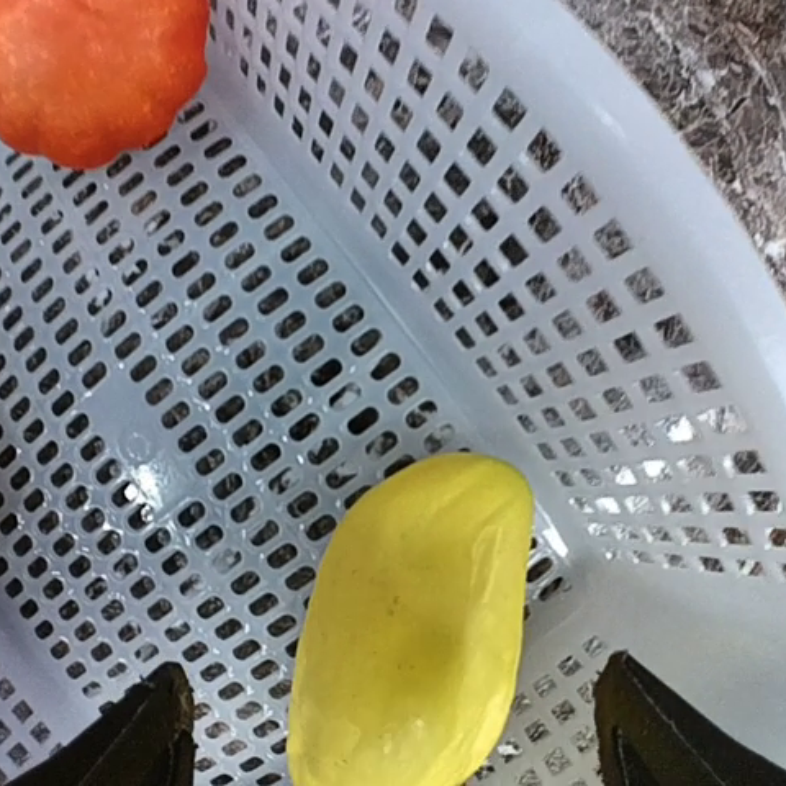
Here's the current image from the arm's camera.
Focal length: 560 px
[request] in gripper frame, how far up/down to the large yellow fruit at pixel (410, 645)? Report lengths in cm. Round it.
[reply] 2 centimeters down
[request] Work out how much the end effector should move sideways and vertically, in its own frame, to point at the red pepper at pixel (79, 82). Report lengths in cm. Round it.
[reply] 8 centimeters to the left / 11 centimeters up
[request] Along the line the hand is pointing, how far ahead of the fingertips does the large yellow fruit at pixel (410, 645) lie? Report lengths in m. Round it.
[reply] 0.03 meters
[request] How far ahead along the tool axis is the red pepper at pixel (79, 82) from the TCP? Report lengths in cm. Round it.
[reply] 8 centimeters
